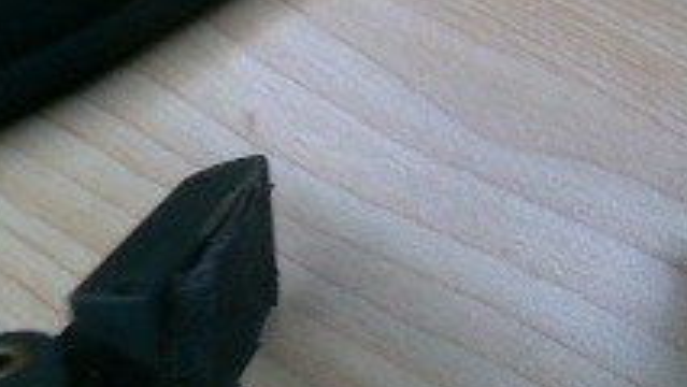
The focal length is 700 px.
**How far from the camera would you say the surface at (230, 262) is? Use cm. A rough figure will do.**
8 cm

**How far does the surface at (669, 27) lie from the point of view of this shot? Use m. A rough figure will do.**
0.13 m

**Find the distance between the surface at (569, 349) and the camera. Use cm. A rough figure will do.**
10 cm

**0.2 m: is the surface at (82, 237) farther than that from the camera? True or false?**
false

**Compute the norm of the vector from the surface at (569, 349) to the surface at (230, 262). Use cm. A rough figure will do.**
5 cm

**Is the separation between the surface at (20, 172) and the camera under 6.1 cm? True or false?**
false

